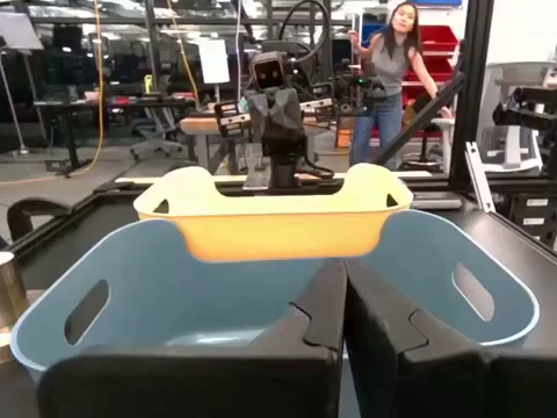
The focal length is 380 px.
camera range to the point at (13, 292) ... 38 centimeters.
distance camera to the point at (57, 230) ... 63 centimeters.
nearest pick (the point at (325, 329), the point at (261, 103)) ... The point at (325, 329).
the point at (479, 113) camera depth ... 75 centimeters.
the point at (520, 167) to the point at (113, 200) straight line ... 87 centimeters.
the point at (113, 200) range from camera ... 75 centimeters.
